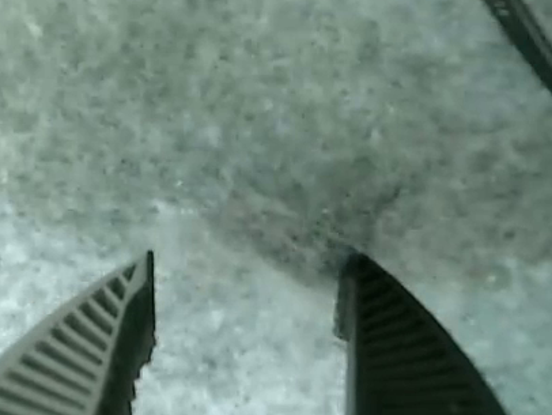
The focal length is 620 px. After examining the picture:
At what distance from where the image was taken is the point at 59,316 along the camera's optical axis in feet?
0.32

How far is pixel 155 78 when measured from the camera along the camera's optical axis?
0.10 meters

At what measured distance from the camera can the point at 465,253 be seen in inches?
4.41

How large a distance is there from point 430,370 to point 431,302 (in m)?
0.02

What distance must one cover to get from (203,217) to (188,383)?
0.110 feet

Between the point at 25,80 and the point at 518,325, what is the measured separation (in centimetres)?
9.6

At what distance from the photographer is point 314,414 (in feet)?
0.40

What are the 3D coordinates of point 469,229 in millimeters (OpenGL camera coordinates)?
(33, -4, -110)

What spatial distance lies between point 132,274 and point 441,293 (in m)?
0.06

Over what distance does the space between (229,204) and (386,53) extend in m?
0.04

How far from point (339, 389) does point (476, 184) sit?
0.150ft

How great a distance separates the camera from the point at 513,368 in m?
0.12

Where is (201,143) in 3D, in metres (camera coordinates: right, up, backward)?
(-0.012, 0.011, -0.102)

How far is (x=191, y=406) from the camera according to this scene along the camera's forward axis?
0.12 metres

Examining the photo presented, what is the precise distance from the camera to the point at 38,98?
0.10 meters

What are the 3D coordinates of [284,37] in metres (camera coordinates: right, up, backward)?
(0.001, 0.026, -0.095)

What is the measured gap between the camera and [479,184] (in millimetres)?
107

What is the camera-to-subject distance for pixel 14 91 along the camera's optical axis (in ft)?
0.31
